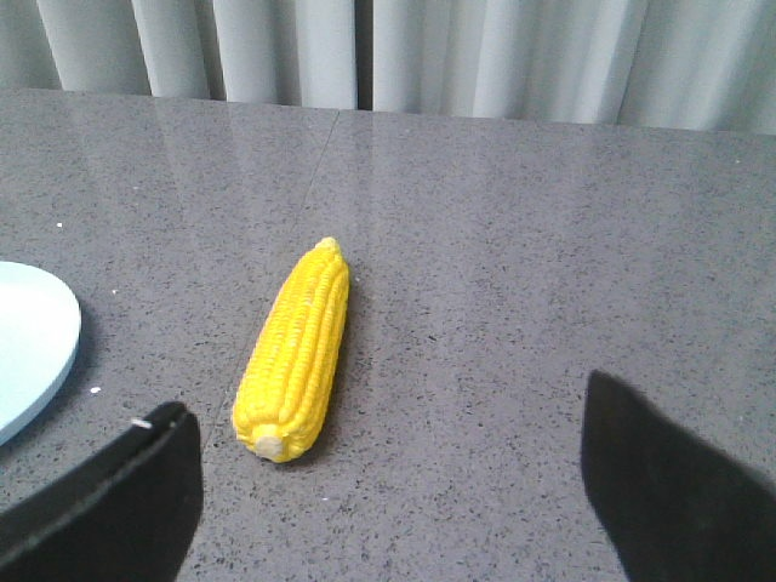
Q1. If the robot shifts sideways to the camera's left, does it go toward or away from the plate @ (39, 306)?
A1. Toward

Q2. Where should a robot be, left or right of the plate @ (39, 306), to pull it away from the side edge of the picture it's nearest?
A2. Right

Q3. In the camera view, which side of the corn, right or left, faces away from the gripper?
A3. Left

